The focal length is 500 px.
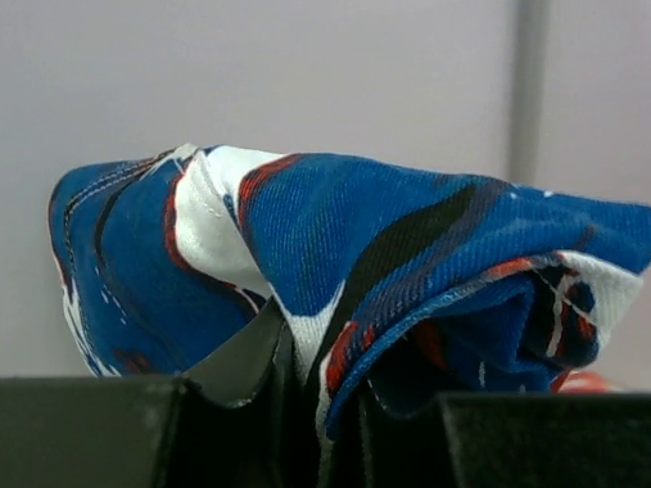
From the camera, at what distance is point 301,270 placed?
0.331 feet

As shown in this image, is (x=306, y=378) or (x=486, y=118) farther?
(x=486, y=118)

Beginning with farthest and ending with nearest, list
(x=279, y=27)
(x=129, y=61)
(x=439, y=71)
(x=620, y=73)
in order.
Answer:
(x=620, y=73), (x=439, y=71), (x=279, y=27), (x=129, y=61)

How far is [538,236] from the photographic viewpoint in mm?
88

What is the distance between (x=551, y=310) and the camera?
0.341 feet

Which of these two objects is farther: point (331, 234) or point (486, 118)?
point (486, 118)

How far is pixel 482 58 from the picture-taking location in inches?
23.97

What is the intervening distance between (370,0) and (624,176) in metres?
0.411

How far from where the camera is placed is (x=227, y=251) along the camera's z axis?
0.464ft

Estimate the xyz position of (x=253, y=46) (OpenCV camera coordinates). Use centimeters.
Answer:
(-5.0, -13.7, 34.3)

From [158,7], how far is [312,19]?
13.5 centimetres

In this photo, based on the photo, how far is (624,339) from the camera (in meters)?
0.730

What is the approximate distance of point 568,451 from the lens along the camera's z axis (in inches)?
1.25

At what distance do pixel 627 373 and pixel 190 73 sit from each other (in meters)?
0.753

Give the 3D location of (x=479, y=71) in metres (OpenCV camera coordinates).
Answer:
(0.190, -0.213, 0.612)

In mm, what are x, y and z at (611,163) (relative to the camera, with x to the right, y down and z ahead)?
(361, -101, 630)

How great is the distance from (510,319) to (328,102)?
0.344 meters

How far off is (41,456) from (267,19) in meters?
0.360

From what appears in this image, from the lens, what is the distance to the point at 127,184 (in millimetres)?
176

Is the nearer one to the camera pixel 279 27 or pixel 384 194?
pixel 384 194

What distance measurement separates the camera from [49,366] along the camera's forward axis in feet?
0.938

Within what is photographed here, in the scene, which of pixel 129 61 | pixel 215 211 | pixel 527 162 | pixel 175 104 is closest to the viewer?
pixel 215 211

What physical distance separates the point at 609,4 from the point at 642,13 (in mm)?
36
